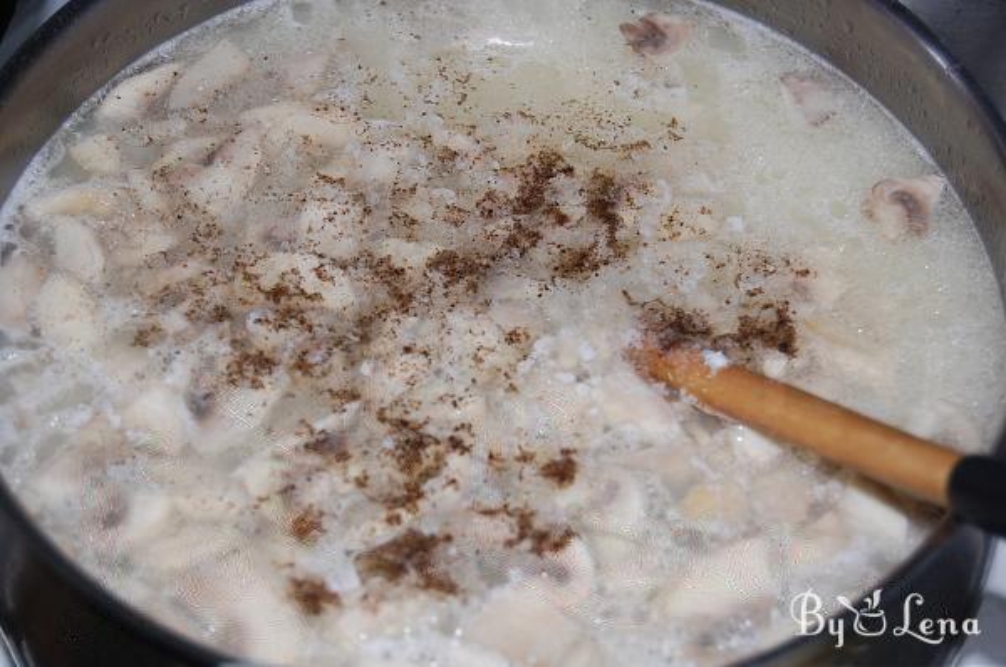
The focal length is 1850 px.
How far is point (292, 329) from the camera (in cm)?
58.5
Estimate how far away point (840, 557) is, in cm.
54.3
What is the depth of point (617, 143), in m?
0.656
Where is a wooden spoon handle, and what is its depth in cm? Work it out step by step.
Location: (808, 421)
Opposite edges: (634, 354), (949, 478)
Apparent size = √((949 − 634)² + (478 − 354)²) = 339 px
True size ≈ 9.5 cm
Depth = focal length × true size / apparent size = 1850 × 9.5 / 339 = 51.8 cm
